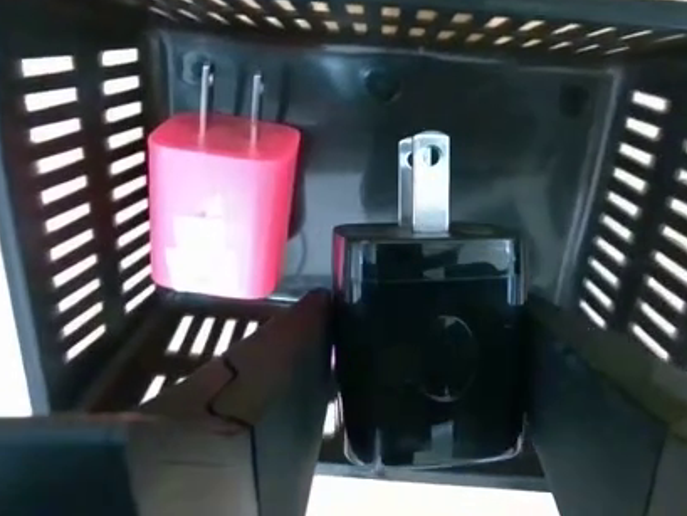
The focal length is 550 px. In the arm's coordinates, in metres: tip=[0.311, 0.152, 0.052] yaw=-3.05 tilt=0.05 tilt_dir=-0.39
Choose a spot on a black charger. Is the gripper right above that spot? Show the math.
Black charger: pixel (425, 342)
Where the gripper would land: (424, 316)
Error right in the picture ≈ -0.001 m
Error up in the picture ≈ 0.006 m, after correcting for the viewing angle (in raw pixels, the point is below the landing spot)
Picture right, in the arm's axes = (cos(yaw), sin(yaw)) = (cos(-3.05), sin(-3.05)) = (-0.996, -0.091)
Picture up, in the arm's axes = (-sin(yaw), cos(yaw)) = (0.091, -0.996)
Move = error right × picture right + error up × picture up = -0.001 × (-0.996, -0.091) + 0.006 × (0.091, -0.996) = (0.002, -0.006) m
Goal = tip + move = (0.311, 0.152) + (0.002, -0.006) = (0.313, 0.146) m
Length of the move = √(0.002² + (-0.006)²) = 0.006 m
Lined up (within 0.02 m)? 0.006 < 0.02, so yes
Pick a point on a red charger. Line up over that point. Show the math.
Red charger: pixel (220, 204)
Where the gripper would land: (424, 316)
Error right in the picture ≈ -0.048 m
Error up in the picture ≈ 0.016 m
Picture right, in the arm's axes = (cos(yaw), sin(yaw)) = (cos(-3.05), sin(-3.05)) = (-0.996, -0.091)
Picture up, in the arm's axes = (-sin(yaw), cos(yaw)) = (0.091, -0.996)
Move = error right × picture right + error up × picture up = -0.048 × (-0.996, -0.091) + 0.016 × (0.091, -0.996) = (0.049, -0.012) m
Goal = tip + move = (0.311, 0.152) + (0.049, -0.012) = (0.360, 0.140) m
Length of the move = √(0.049² + (-0.012)²) = 0.050 m
Lined up before the move (within 0.02 m)? 0.050 ≥ 0.02, so no
